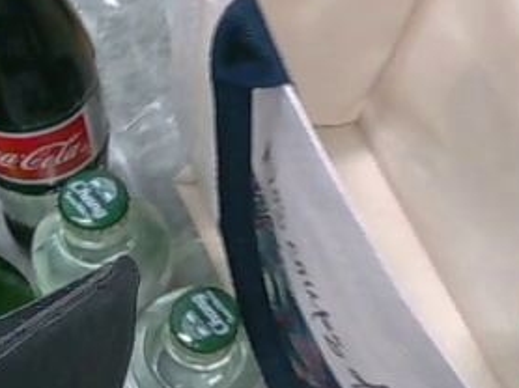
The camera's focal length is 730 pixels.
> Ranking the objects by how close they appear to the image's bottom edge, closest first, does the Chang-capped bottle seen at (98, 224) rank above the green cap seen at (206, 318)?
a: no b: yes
a
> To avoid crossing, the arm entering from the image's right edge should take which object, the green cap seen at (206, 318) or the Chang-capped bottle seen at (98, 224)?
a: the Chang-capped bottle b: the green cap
b
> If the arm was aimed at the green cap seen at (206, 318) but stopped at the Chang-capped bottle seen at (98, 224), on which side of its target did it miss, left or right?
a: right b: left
b
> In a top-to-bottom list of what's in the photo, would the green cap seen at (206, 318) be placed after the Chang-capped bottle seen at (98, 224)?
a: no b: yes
b
